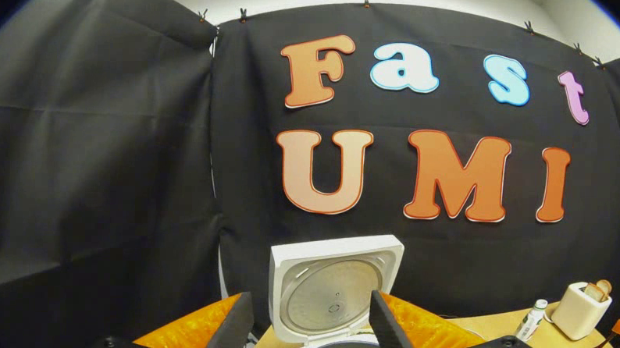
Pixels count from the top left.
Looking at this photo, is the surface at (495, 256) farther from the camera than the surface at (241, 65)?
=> no
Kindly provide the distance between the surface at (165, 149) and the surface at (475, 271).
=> 116.0 cm
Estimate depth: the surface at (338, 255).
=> 35.2 cm
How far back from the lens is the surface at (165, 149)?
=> 72.3 cm
